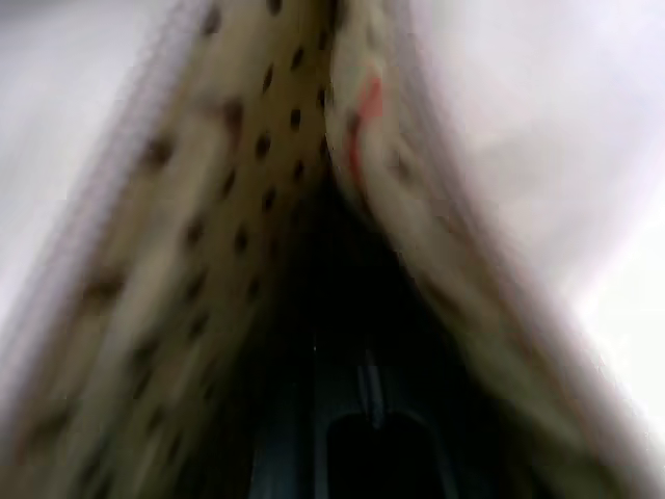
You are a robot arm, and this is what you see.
Question: Can you tell how far point (157,273) is from the camera?
Answer: 4.4 centimetres

Question: Work out how far point (224,104) is from the camera's viewpoint.
Answer: 4.7 centimetres

Question: Now find how far point (224,104) is from point (282,473).
Answer: 4.3 centimetres

Question: Report the point-to-point distance between point (157,273) and point (295,466).
Answer: 2.7 centimetres

